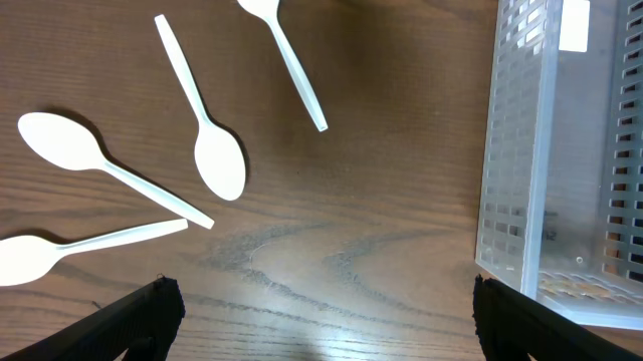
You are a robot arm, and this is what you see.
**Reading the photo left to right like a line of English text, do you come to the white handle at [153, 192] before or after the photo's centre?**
before

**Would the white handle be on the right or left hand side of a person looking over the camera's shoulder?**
left

